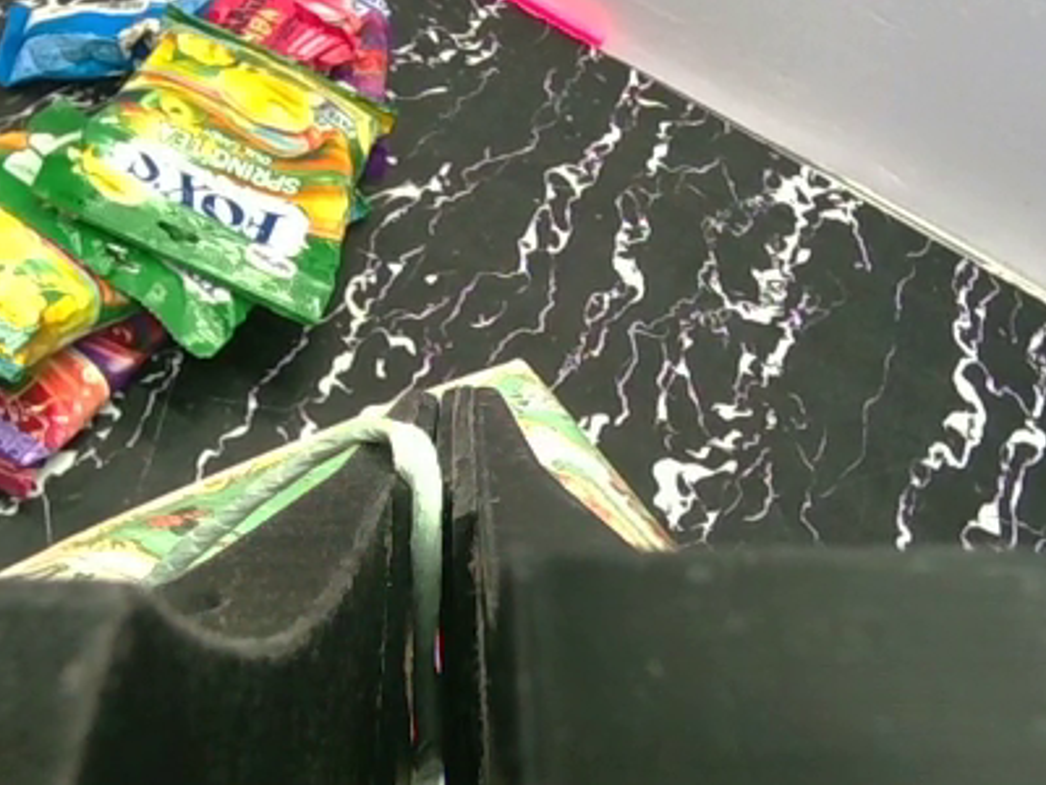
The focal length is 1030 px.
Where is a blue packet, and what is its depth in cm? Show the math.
Position in the image: (82, 43)
Endpoints: (96, 3), (99, 76)
Size in the image = √((99 - 96)² + (76 - 3)²) = 73 px
Actual size ≈ 4.3 cm
Depth = focal length × actual size / size in the image = 1030 × 4.3 / 73 = 60.7 cm
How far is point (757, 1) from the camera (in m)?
0.69
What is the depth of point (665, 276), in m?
0.62
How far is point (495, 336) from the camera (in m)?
0.56
